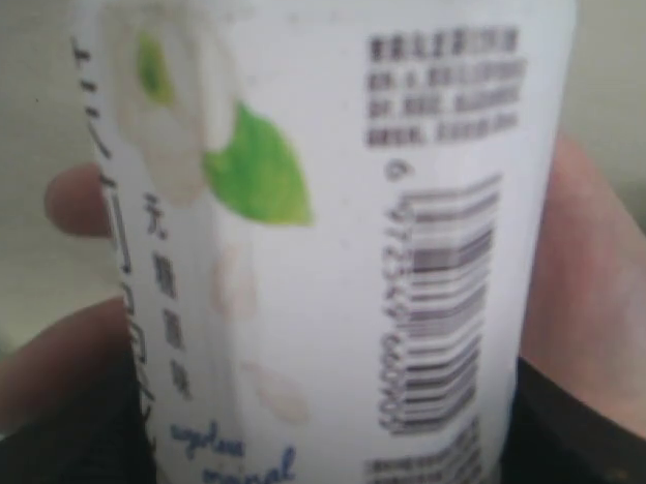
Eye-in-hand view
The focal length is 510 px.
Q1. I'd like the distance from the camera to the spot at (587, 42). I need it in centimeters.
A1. 22.1 centimetres

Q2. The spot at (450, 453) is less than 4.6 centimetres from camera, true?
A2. Nope

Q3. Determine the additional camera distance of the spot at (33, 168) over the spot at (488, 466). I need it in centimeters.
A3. 14.6 centimetres

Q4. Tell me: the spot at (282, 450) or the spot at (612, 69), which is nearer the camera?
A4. The spot at (282, 450)

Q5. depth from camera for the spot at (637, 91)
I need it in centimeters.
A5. 22.7 centimetres

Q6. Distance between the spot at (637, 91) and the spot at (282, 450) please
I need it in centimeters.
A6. 23.9 centimetres

